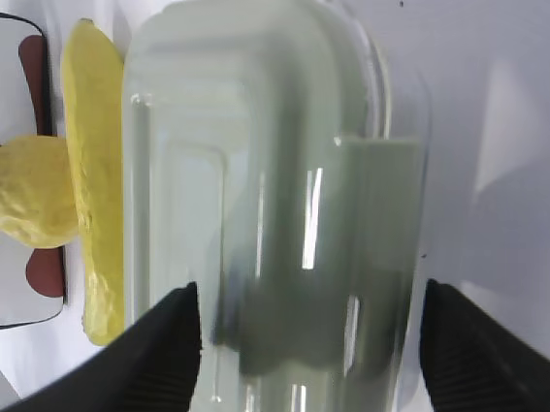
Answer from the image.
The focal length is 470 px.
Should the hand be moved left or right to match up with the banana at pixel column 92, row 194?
Going by the photo, left.
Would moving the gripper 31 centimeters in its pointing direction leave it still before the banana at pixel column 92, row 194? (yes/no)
no
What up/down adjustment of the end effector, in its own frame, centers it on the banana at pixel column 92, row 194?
Move 2.1 centimeters down.
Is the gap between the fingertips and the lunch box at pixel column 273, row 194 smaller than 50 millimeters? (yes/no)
yes
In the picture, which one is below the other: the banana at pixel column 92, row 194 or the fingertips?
In the picture, the fingertips are below the banana at pixel column 92, row 194.
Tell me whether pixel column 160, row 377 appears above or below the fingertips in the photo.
In the photo, pixel column 160, row 377 is below the fingertips.
